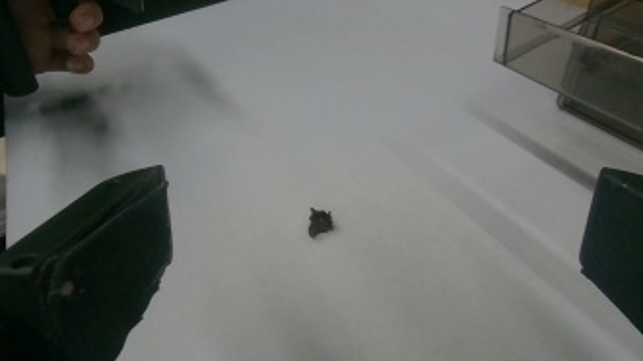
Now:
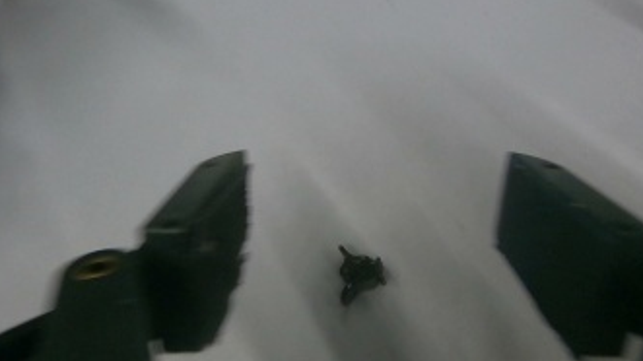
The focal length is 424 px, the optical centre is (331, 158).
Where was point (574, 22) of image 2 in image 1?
[453, 117]
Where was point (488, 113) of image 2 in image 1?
[399, 157]
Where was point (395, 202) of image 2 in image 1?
[343, 194]
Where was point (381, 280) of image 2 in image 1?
[332, 223]
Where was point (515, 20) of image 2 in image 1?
[422, 115]
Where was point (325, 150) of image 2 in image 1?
[309, 170]
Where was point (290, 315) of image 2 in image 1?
[280, 241]
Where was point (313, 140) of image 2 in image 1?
[303, 165]
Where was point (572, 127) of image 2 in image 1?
[442, 164]
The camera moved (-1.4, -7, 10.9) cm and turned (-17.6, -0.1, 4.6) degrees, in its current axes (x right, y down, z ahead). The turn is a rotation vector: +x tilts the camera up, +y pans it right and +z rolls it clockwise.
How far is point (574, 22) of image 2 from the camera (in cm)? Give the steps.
Match in image 1: (453, 117)
Lens distortion: small
With the camera's turn undone = (453, 117) rotated by (17.6, 0.1, -4.6) degrees = (455, -34)
Disparity in x = 455 - 574 = -119 px
Pixels from centre = 455 - 331 = 124 px
Depth = (focal length · move right - pixels from centre · move ahead) / disparity = (424 · (-1.4) - 124 · 10.9) / (-119) = (-593.6 - 1351.6) / (-119) = -1945.2 / (-119) = 16.3 cm
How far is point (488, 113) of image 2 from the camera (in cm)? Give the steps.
Match in image 1: (399, 157)
Lens distortion: small
With the camera's turn undone = (399, 157) rotated by (17.6, 0.1, -4.6) degrees = (398, 17)
Disparity in y = 17 - 113 = -96 px
Pixels from centre = 17 - 158 = -141 px
Depth = (focal length · move down - pixels from centre · move ahead) / disparity = (424 · (-7) - (-141) · 10.9) / (-96) = (-2968 - (-1536.9)) / (-96) = -1431.1 / (-96) = 14.9 cm
